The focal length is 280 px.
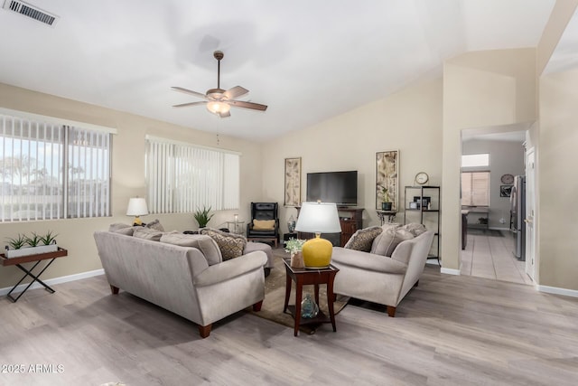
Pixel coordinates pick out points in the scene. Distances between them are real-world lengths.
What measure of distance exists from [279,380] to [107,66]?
3.95 meters

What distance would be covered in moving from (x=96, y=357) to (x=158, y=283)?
735mm

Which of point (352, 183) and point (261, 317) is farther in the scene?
point (352, 183)

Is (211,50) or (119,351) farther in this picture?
(211,50)

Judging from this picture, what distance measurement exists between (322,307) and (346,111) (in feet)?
15.0

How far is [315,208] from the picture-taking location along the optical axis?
9.07 feet

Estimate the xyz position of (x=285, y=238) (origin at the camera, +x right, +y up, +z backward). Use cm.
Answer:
(-8, -113, -698)

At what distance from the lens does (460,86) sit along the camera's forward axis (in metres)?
4.61

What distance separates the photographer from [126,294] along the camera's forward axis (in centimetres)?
364

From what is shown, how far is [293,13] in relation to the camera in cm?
303

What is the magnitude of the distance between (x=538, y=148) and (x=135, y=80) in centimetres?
570

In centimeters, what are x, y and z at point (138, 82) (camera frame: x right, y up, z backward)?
(-213, 156, -396)

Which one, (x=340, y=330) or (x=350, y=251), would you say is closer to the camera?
(x=340, y=330)

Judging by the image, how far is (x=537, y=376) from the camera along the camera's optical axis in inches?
80.3

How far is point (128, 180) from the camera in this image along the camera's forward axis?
15.9 feet

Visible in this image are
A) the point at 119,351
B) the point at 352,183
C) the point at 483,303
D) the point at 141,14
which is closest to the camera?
the point at 119,351

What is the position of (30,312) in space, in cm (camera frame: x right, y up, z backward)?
(-283, -131, -306)

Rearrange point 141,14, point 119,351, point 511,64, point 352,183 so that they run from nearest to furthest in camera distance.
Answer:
point 119,351, point 141,14, point 511,64, point 352,183

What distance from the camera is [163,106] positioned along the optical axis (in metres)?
4.78

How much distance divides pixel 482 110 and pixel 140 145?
5.78 meters

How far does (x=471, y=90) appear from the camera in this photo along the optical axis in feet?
14.8

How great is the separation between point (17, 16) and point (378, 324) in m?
4.55

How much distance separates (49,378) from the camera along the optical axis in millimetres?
1993
